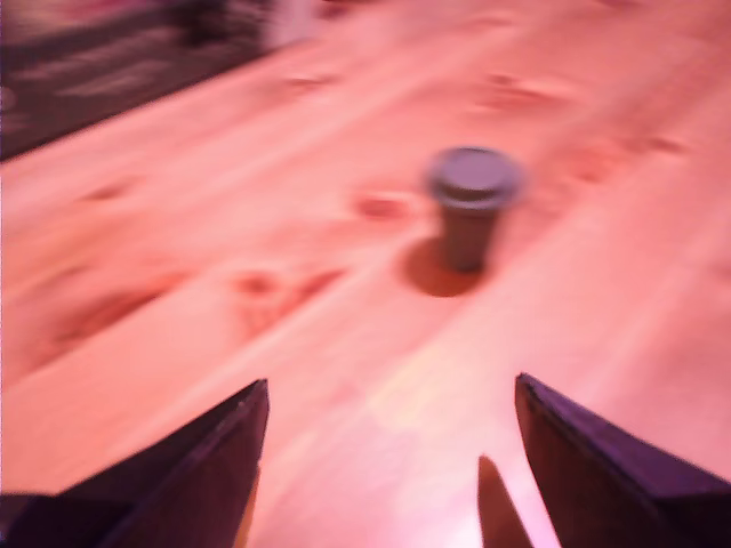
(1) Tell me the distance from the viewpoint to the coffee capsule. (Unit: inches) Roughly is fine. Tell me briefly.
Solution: Somewhere near 7 inches.
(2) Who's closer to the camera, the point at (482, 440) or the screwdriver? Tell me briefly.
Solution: The camera can't see the screwdriver from here.
